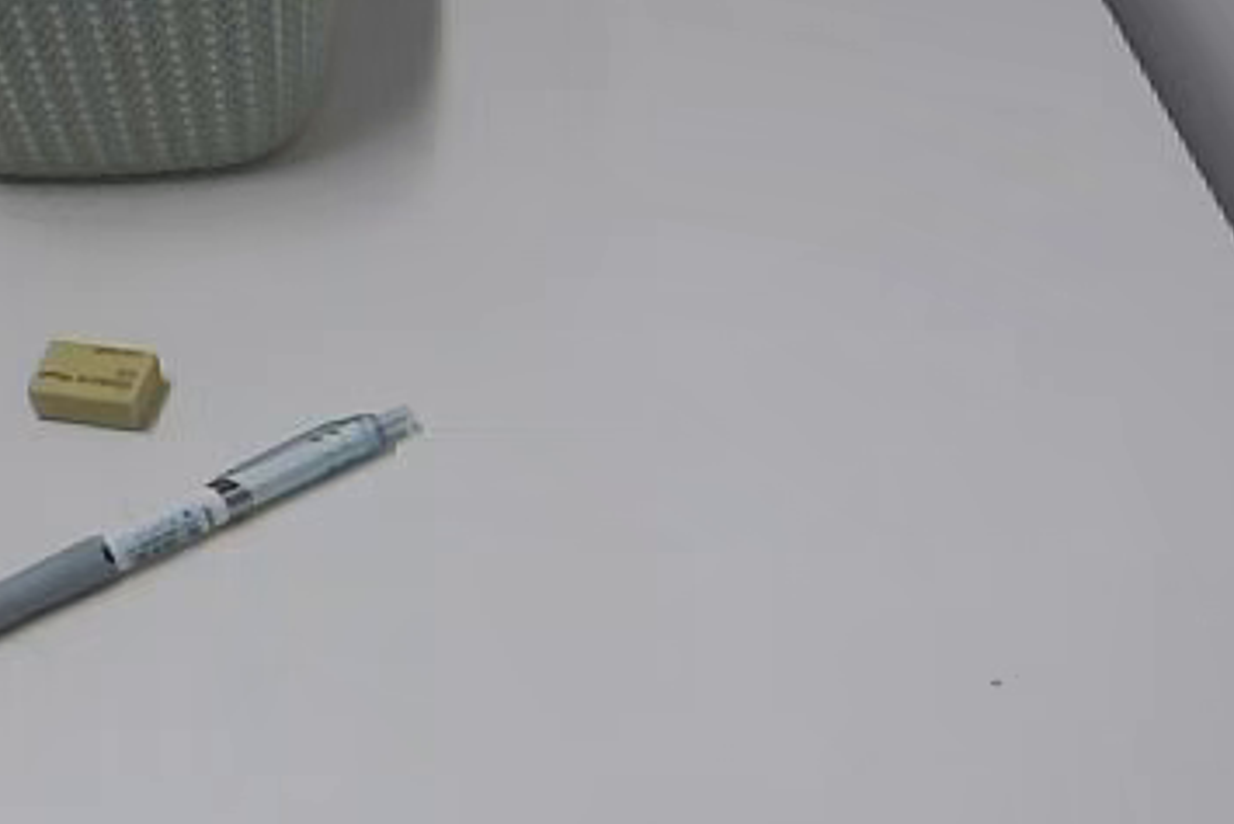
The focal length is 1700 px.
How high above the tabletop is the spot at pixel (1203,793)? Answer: ~0.000 meters
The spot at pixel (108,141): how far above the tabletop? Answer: ~0.018 meters
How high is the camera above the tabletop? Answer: ~0.330 meters
